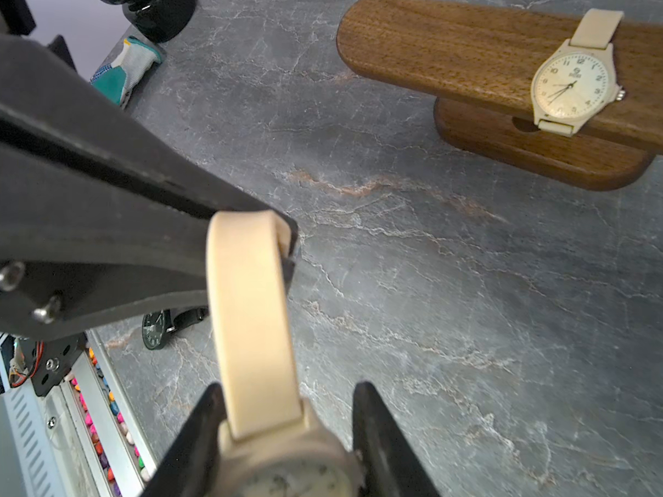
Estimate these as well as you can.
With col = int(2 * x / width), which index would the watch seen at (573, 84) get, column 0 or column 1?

column 1

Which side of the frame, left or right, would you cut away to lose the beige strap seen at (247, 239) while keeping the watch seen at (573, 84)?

left

